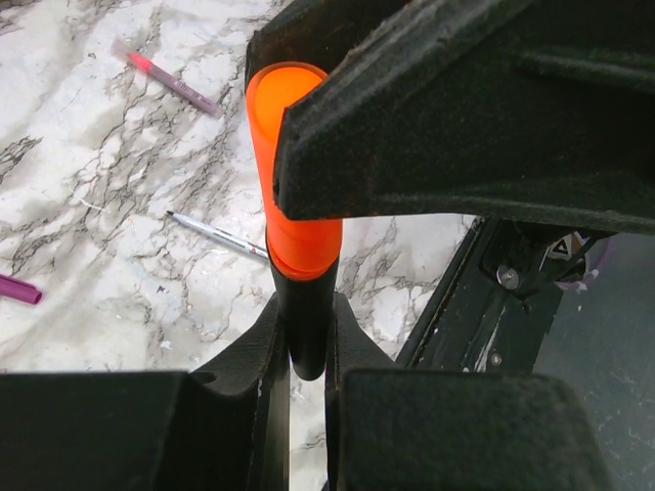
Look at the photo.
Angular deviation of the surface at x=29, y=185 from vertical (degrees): 90°
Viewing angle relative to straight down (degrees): 28°
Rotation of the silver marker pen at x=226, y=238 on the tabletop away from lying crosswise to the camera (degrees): 18°
